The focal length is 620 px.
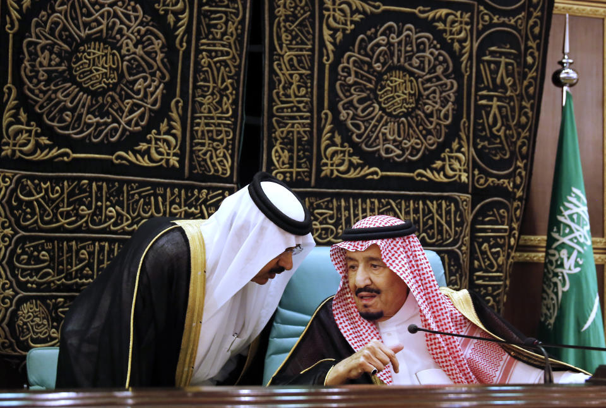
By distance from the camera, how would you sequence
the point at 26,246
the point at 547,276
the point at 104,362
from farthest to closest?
the point at 547,276 → the point at 26,246 → the point at 104,362

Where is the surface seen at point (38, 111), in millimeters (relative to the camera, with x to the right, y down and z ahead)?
(-1388, -486, 3275)

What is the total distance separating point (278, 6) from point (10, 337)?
90.1 inches

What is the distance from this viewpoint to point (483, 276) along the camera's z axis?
378 cm

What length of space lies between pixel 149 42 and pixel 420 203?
70.8 inches

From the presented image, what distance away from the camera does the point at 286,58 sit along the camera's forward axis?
359cm

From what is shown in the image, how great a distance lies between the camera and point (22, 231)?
10.6 feet

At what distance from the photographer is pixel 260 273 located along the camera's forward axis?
2.48 m

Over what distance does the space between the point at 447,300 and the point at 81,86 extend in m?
2.20

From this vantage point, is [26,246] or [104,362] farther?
[26,246]

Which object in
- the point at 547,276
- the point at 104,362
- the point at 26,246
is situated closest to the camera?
the point at 104,362

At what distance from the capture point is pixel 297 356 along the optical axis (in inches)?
98.4

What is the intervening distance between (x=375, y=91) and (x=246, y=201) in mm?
1551

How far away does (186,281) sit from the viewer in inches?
95.3

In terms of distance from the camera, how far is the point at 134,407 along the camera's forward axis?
3.80 feet

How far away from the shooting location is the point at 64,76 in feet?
10.9

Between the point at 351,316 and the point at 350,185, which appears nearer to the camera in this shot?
the point at 351,316

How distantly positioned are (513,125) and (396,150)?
2.50ft

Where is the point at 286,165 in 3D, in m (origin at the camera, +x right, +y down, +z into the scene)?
(-0.09, -0.22, 3.58)

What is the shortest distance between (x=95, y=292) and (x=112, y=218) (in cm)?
91

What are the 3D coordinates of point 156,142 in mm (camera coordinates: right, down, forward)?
(-808, -339, 3430)

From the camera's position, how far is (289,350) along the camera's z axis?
2.71 metres

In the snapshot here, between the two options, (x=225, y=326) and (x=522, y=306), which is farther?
(x=522, y=306)
